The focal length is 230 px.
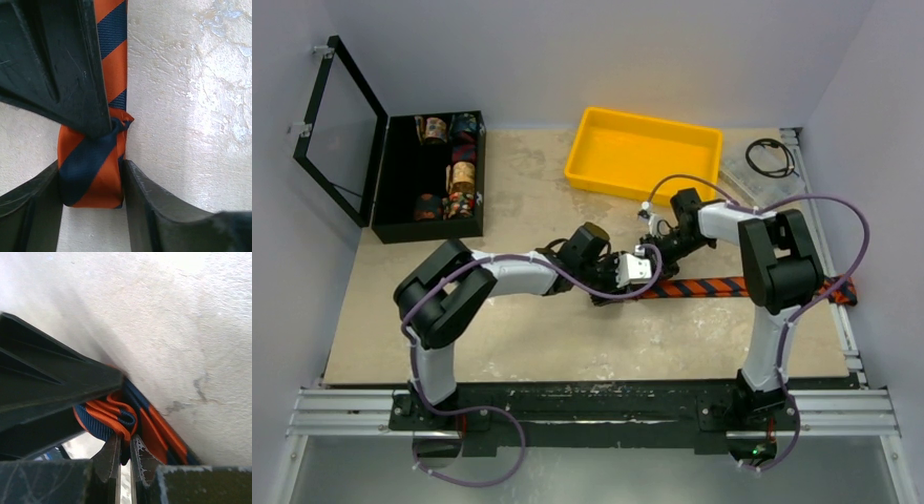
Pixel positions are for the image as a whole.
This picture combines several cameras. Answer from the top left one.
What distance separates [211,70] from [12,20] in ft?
0.417

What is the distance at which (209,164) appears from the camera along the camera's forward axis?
15.6cm

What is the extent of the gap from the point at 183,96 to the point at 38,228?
118 millimetres

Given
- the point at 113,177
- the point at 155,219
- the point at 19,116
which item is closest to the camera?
the point at 155,219

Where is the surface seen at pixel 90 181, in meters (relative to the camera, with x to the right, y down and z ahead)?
(-0.020, 0.031, 0.124)

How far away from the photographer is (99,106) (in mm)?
108

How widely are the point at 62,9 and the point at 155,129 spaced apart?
0.329 ft

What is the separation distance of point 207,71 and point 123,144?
76 mm

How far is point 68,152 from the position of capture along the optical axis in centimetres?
12.5

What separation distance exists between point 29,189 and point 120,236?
0.091 meters

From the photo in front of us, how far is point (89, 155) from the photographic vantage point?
12.5 centimetres

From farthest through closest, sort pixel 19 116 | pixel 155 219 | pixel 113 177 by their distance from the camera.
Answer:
pixel 19 116, pixel 113 177, pixel 155 219

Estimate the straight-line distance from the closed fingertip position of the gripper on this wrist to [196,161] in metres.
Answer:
0.068

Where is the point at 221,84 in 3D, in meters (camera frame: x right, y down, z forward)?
(0.063, -0.027, 0.157)

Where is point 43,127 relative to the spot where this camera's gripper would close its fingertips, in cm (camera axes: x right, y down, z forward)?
(-3.8, -2.4, 0.9)

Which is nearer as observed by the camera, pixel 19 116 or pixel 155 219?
pixel 155 219

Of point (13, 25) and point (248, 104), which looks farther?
point (248, 104)

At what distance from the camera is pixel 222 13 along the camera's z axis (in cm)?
15.6

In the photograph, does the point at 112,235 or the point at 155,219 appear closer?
the point at 155,219

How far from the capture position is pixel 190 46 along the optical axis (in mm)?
156

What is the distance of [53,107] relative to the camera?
0.101 m

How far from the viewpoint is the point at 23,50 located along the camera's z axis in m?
0.079

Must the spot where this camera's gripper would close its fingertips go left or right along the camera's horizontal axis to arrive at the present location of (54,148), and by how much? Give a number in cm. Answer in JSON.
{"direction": "left", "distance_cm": 3.0}

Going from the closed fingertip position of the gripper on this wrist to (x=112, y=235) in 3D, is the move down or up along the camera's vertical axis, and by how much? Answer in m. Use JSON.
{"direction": "down", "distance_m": 0.051}

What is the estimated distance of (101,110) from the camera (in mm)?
111

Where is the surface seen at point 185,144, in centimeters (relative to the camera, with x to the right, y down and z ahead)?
(4.0, 1.2, 15.6)

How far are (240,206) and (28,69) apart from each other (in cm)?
15.4
